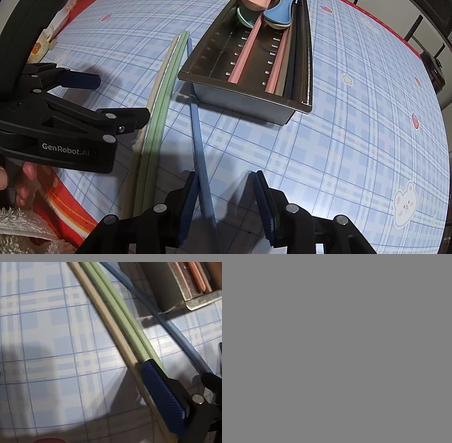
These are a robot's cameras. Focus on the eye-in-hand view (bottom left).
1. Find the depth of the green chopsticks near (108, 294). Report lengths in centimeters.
It's about 12.5 cm away.
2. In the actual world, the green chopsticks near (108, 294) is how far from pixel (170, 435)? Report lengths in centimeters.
My estimate is 12.8 cm.
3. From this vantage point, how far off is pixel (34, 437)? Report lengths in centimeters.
The depth is 10.8 cm.
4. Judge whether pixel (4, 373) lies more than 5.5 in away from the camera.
no
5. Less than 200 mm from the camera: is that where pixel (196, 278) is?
yes
